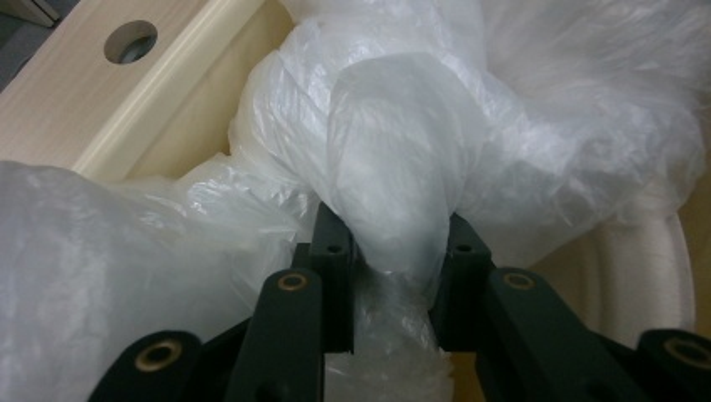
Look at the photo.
Point [83, 41] — depth? (Unit: centimeters) Round it. Digits only. 33
Roughly how far is point [27, 126] from point [51, 37] in the actual scene? (Unit: centimeters) Round it. Digits only. 10
What is the distance between point [51, 129] and point [83, 41], measured point to point? (Unit: centimeters) Round it. Digits only. 9
In this picture, how far from the camera is point [27, 126]? (Unit: centimeters) Round it. Digits only. 30
What is the true 3D distance from point [94, 74] to point [141, 37]? (Unit: centimeters) Round it. Digits only. 5
Taking 12 cm as the threshold, is point [44, 118] beyond it from the camera? yes
Work out how far point [51, 129] is from the camera's viewpoint. (Unit: centimeters) Round it. Digits only. 30
Could you estimate how far point [141, 37] is from the camera? (Unit: centimeters) Round it. Digits only. 32
